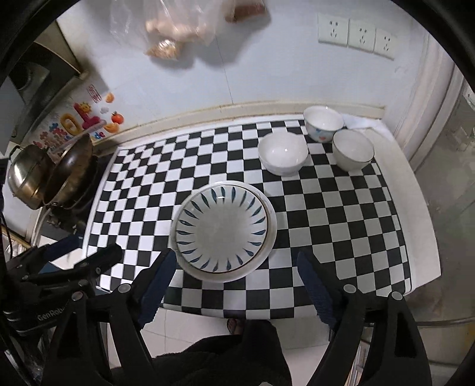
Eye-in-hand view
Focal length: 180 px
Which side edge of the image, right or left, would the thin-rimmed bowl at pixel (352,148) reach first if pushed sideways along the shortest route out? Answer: Right
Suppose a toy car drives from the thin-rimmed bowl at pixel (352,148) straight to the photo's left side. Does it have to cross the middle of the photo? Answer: Yes
